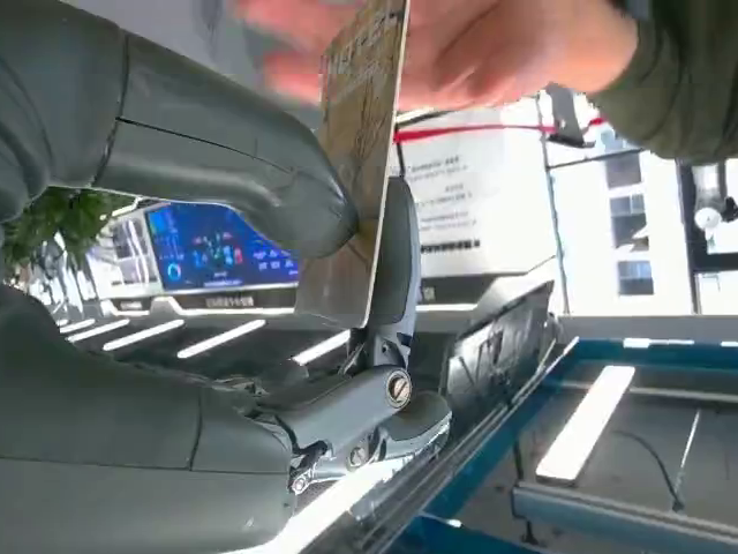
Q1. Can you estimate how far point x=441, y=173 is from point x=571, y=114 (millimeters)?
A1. approximately 2207 mm

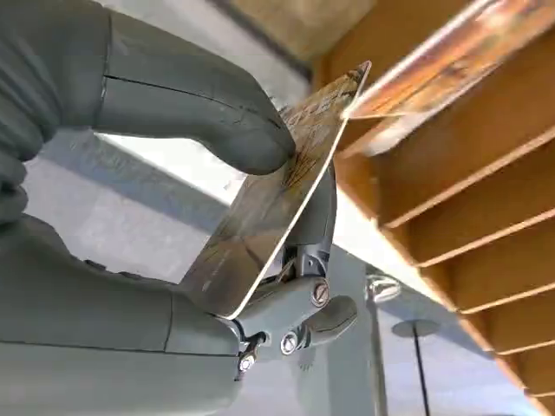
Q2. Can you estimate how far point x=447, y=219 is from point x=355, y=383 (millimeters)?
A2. approximately 1187 mm

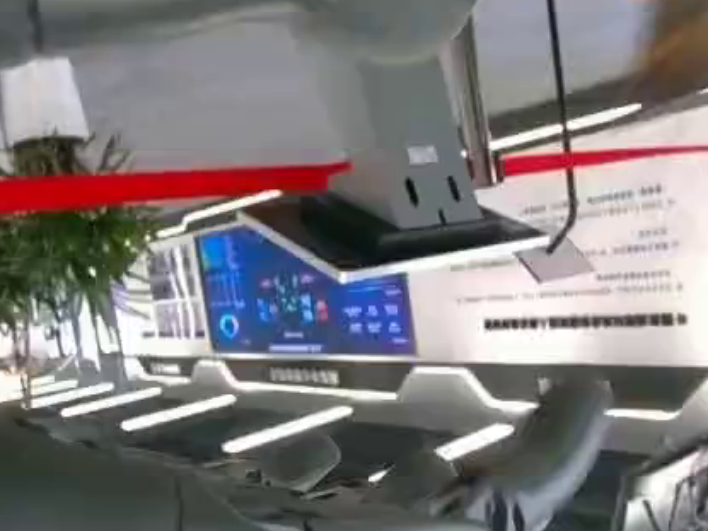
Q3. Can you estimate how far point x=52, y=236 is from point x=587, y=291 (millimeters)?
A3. approximately 3809 mm

